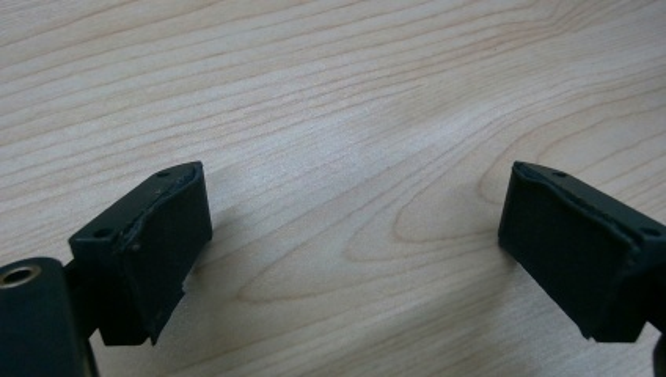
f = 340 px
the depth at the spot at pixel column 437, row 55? roughly 0.130 meters
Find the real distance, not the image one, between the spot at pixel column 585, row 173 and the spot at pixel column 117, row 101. roughly 0.161 meters
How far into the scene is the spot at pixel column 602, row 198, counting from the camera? roughly 0.068 meters
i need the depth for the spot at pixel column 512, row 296 roughly 0.095 meters
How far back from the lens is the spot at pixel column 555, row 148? roughly 0.115 meters
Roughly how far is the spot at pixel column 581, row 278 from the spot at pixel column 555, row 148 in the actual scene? roughly 0.063 meters
